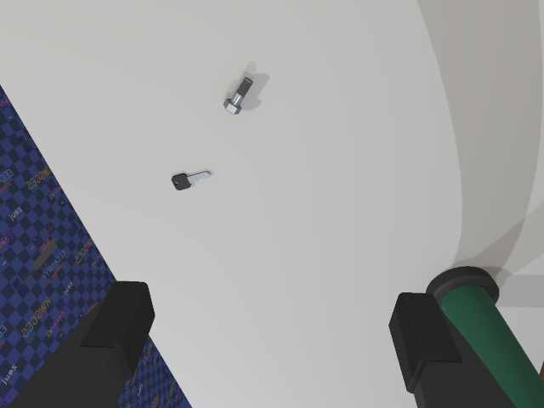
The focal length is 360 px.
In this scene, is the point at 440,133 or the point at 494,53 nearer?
the point at 494,53

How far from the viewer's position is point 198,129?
381 millimetres

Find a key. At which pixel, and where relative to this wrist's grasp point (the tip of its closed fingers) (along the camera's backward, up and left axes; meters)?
(187,180), offset (-0.307, 0.056, 0.097)

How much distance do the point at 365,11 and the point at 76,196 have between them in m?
0.375

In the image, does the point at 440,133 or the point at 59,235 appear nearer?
the point at 440,133

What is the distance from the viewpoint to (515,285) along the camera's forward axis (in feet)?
1.609

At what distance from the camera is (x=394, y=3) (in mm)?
314

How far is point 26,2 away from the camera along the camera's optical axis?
32.1 cm

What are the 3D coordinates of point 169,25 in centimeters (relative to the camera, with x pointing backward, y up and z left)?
(-32.8, 16.3, 9.4)

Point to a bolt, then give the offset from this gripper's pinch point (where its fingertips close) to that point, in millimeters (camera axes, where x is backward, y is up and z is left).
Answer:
(238, 97), offset (-245, 133, 33)

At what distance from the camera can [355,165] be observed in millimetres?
399

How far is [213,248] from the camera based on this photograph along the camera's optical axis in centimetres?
46.9

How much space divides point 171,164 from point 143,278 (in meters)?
0.189

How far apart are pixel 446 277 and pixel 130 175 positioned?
41.8 centimetres

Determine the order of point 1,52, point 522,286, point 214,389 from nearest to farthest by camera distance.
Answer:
point 1,52 < point 522,286 < point 214,389

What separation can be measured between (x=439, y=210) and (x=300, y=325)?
0.264 metres

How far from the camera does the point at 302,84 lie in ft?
1.159

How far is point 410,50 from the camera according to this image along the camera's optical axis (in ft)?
1.096

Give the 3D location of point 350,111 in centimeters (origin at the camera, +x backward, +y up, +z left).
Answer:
(-36.7, 9.4, -8.0)
